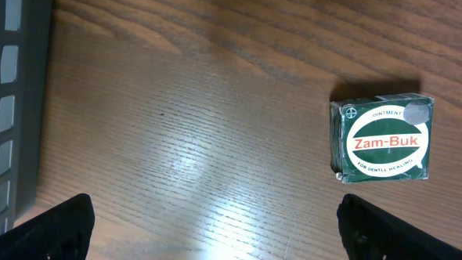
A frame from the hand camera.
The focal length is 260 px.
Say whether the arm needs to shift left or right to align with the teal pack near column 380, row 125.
right

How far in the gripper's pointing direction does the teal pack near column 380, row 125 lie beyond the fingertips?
roughly 9.2 cm

